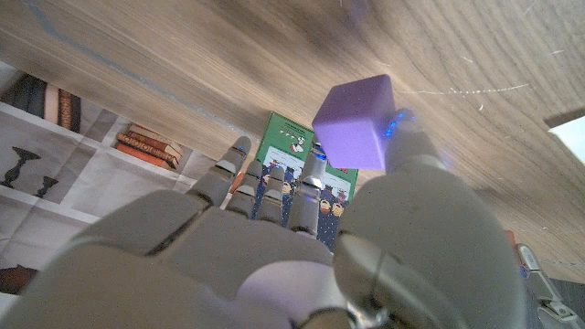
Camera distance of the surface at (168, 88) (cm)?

Roughly 31.8 centimeters.

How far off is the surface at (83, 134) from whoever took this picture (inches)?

Roughly 19.2 inches.

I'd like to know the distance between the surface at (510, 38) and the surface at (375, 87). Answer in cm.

Roughly 10.3 centimeters.

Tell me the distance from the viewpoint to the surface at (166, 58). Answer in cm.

Roughly 25.6 centimeters.

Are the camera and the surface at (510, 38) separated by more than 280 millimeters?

No.

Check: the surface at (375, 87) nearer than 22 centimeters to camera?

Yes.

